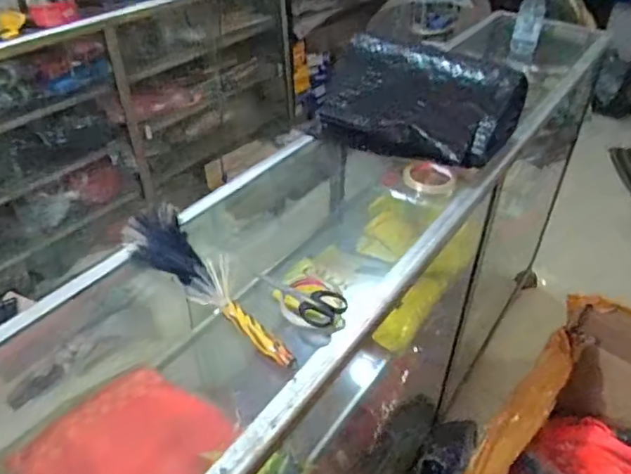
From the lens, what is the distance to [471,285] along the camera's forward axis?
1.24m

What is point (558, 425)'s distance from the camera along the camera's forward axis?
1103 millimetres

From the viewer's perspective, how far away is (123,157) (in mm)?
2149

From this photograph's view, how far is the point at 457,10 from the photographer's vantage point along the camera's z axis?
8.177 ft

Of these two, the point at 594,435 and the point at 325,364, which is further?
the point at 594,435

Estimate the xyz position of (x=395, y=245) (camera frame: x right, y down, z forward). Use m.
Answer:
(0.161, 0.018, 1.113)

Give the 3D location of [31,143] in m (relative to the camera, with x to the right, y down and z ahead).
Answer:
(-0.968, -0.319, 1.879)

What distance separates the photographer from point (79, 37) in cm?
182.5

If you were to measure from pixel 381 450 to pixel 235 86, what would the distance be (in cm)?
196.2

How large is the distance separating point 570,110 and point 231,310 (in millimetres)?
1455

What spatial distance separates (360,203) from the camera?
1313 mm

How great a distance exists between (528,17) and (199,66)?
1348mm

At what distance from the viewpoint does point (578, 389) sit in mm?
1132

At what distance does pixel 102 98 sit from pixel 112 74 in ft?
0.31

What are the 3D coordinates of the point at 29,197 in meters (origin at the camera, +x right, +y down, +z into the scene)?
(-1.006, -0.137, 1.944)

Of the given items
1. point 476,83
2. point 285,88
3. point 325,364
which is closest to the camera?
point 325,364

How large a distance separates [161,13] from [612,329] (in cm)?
190.8

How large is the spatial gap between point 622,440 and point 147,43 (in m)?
2.02

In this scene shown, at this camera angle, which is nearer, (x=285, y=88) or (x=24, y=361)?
(x=24, y=361)

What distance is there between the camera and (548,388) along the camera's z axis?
0.94 m

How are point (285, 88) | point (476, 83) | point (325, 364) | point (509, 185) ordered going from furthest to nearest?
point (285, 88) → point (509, 185) → point (476, 83) → point (325, 364)

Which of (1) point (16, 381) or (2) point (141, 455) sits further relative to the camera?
(1) point (16, 381)

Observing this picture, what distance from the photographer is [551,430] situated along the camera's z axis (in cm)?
109.6
